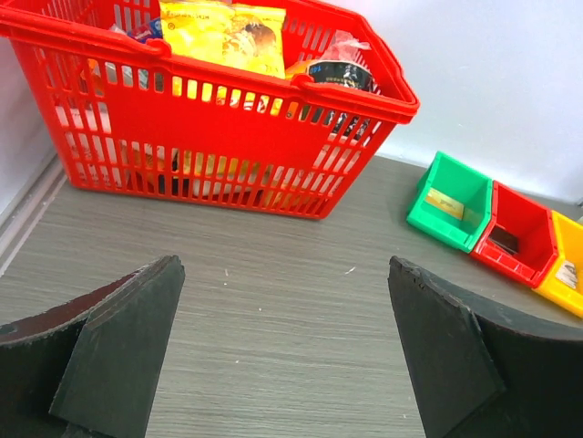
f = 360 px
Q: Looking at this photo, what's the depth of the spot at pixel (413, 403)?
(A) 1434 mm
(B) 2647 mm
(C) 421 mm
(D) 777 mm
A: C
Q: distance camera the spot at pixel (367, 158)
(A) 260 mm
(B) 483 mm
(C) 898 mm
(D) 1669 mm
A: B
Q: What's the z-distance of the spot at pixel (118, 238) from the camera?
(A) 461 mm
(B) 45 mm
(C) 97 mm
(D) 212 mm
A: A
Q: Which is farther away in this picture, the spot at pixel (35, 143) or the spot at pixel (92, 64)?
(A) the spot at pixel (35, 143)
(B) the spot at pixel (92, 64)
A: A
